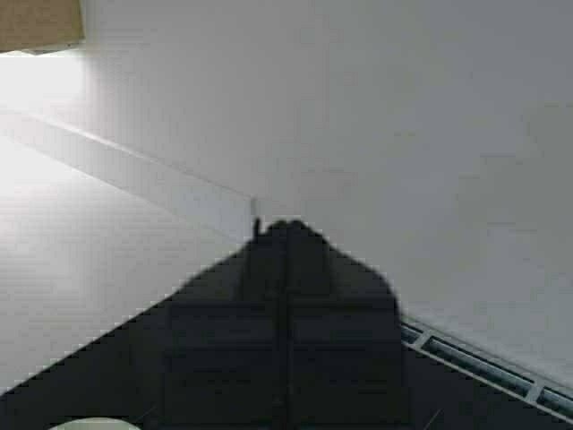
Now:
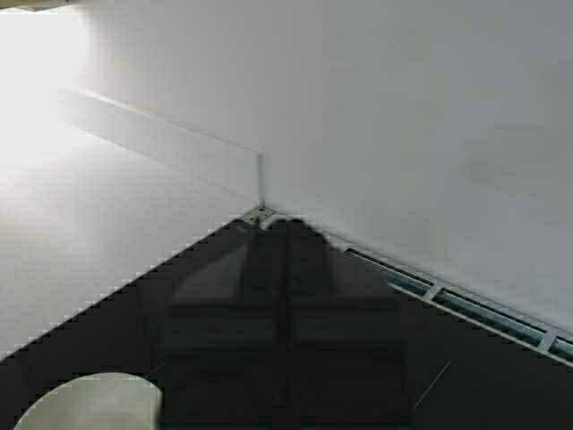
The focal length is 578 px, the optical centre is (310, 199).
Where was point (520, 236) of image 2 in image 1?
[510, 286]
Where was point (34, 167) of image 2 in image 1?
[27, 207]
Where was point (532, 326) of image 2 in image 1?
[520, 376]
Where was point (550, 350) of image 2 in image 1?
[537, 401]
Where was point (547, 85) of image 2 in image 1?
[535, 138]
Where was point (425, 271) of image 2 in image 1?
[420, 321]
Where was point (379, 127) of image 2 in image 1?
[371, 175]
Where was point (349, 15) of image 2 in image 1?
[344, 67]
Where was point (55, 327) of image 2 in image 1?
[41, 370]
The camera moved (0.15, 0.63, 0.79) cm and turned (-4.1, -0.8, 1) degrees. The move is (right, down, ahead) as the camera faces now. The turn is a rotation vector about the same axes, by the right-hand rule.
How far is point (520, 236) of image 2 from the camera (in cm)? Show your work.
In image 1: (510, 286)
Lens distortion: small
Corrected for the turn = (510, 286) rotated by (4.1, 0.8, -1) degrees = (519, 241)
Disparity in y = 241 − 236 = 5 px, too small to triangulate
Depth ≈ 78.3 cm
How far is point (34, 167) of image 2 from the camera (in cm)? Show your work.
In image 1: (27, 207)
Lens distortion: small
Corrected for the turn = (27, 207) rotated by (4.1, 0.8, -1) degrees = (36, 171)
Disparity in y = 171 − 167 = 4 px, too small to triangulate
Depth ≈ 120.6 cm
